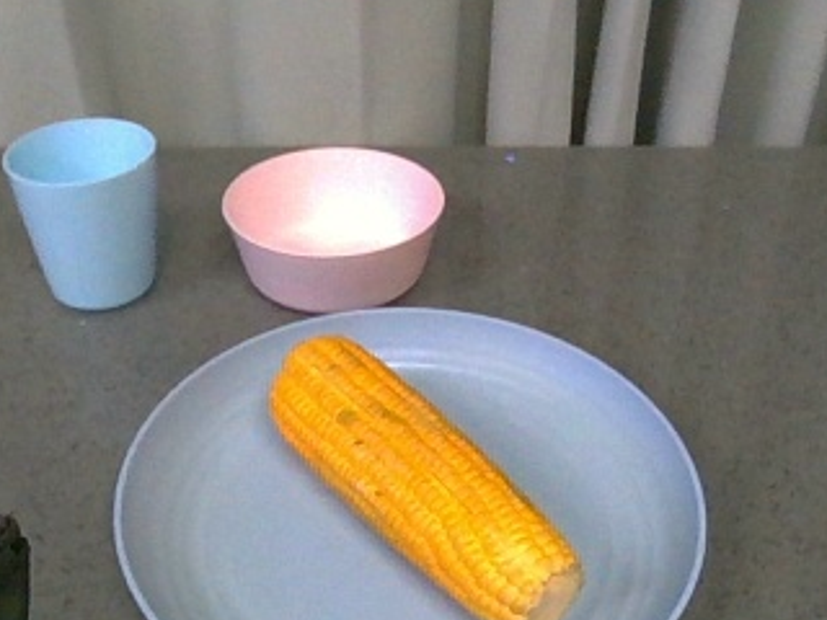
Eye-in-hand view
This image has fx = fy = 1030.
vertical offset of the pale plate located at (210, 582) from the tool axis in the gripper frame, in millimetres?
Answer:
down: 209 mm
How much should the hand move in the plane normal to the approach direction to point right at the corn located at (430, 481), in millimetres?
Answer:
right: 15 mm, down: 168 mm
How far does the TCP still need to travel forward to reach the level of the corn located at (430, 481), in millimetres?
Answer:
212 mm
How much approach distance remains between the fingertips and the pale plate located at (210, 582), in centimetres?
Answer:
20.4 cm
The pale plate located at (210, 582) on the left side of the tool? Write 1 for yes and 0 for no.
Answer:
1
